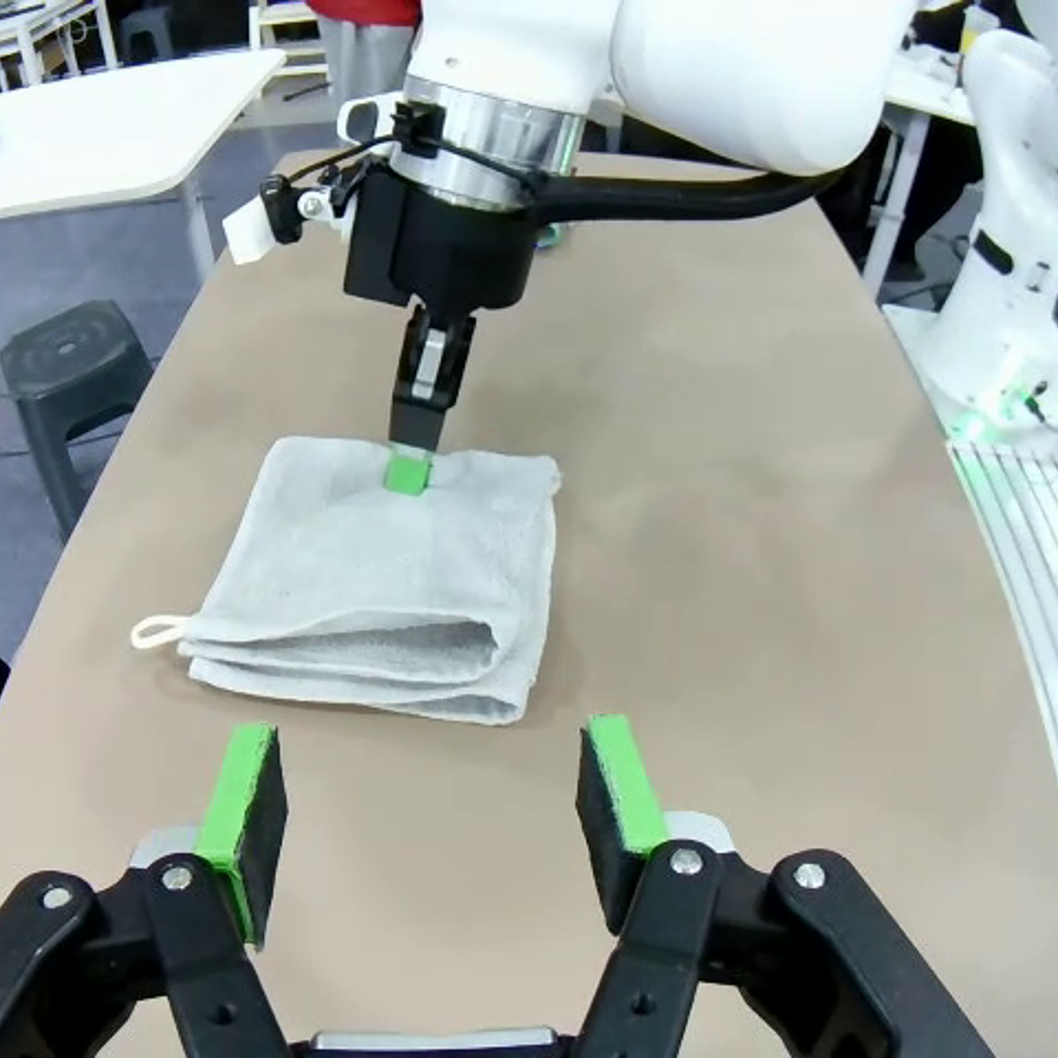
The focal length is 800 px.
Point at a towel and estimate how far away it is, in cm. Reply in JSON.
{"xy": [393, 578], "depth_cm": 44.5}
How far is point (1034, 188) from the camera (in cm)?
55.7
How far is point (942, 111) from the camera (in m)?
1.318
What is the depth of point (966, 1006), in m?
0.271
